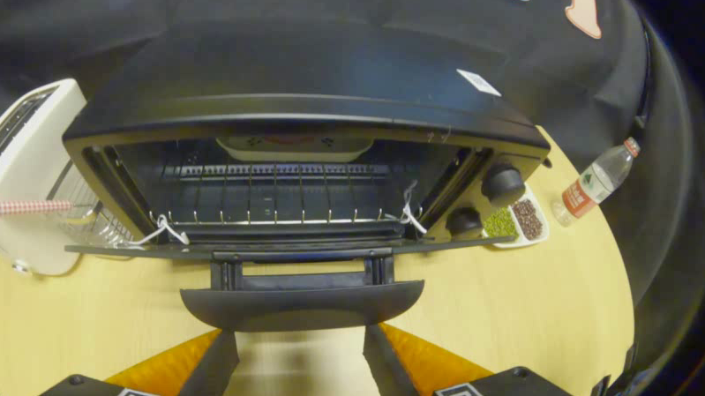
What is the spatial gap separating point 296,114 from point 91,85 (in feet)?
1.768

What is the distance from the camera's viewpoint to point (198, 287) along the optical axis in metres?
0.227

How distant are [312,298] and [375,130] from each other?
89 mm

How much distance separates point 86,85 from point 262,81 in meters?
0.511

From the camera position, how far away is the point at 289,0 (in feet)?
1.090

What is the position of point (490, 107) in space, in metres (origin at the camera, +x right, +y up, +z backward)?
(0.097, 0.069, -0.168)

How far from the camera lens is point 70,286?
7.12 inches

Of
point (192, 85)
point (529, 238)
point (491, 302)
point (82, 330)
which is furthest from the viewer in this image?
point (529, 238)

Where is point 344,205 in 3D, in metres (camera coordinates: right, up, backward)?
(-0.008, -0.009, -0.285)

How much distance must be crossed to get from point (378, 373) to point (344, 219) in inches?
7.10

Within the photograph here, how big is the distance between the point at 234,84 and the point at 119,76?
9.9cm

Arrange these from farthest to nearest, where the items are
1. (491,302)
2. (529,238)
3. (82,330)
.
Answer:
(529,238) > (491,302) > (82,330)

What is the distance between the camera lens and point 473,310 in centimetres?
27.3

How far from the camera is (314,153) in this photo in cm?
29.8

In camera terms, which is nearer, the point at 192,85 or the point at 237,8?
the point at 192,85

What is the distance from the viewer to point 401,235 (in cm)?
26.8

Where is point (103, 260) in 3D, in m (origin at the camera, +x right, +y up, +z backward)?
(-0.269, -0.080, -0.214)

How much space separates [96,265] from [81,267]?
0.025m

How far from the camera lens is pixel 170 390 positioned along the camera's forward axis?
0.209 ft

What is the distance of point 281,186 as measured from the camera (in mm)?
286

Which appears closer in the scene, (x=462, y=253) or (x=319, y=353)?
(x=319, y=353)

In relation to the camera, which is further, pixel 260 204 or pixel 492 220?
pixel 492 220

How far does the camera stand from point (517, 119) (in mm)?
170
